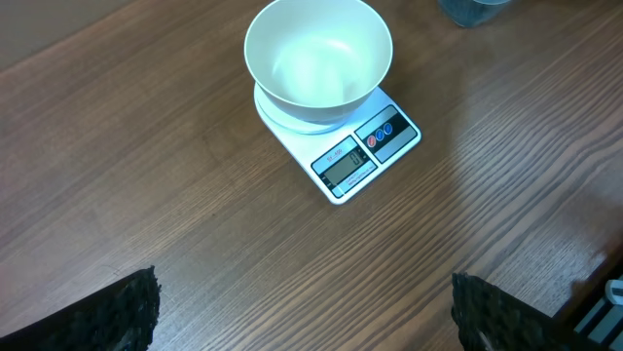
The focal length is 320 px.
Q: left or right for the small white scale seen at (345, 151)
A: right
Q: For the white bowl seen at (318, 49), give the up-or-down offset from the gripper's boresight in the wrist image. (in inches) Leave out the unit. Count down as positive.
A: -1.5
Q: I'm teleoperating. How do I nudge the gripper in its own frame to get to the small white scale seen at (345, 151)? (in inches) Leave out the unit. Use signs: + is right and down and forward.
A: [+1.6, +2.9, +11.8]
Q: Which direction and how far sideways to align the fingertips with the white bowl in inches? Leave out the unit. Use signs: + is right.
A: +0.3
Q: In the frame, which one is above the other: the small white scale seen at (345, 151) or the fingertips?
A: the small white scale seen at (345, 151)
